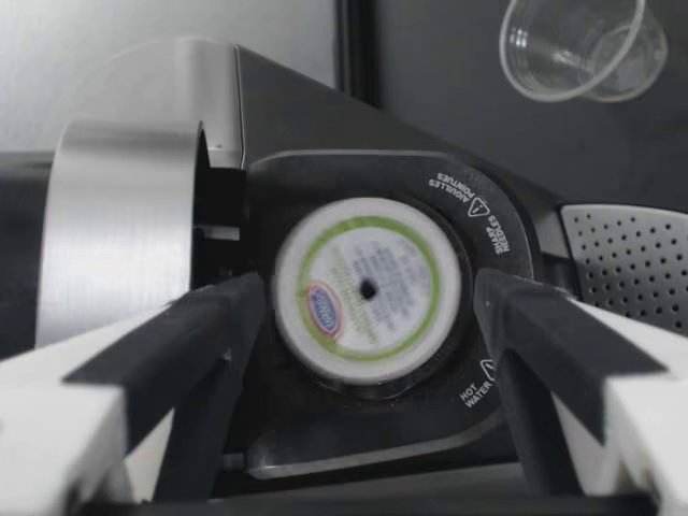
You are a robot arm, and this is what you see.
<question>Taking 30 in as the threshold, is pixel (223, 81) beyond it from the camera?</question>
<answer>no</answer>
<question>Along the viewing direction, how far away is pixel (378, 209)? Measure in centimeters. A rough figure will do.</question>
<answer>19 cm</answer>
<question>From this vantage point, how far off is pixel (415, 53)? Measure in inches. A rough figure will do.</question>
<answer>23 in</answer>
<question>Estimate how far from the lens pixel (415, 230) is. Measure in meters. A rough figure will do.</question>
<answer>0.19 m</answer>
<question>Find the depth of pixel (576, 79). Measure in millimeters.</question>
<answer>449 mm</answer>
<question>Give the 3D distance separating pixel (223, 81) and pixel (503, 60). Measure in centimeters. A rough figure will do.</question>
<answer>21 cm</answer>
